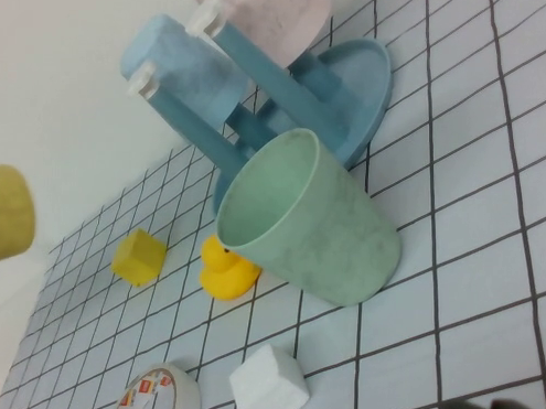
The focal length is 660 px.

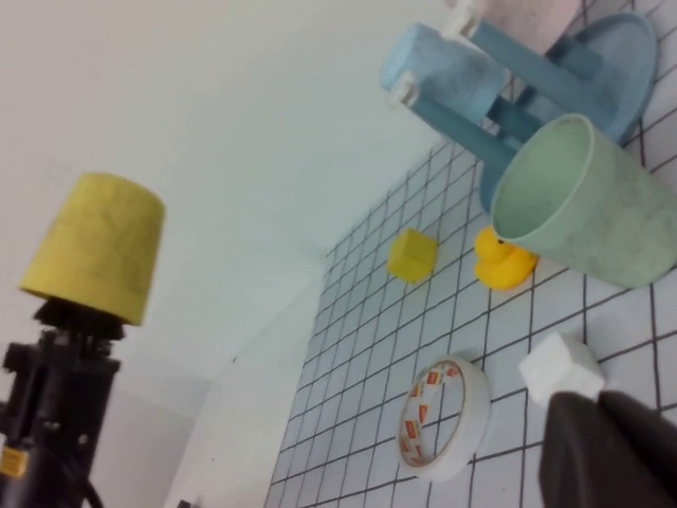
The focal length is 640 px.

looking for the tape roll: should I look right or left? right
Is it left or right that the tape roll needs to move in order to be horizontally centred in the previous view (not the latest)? right
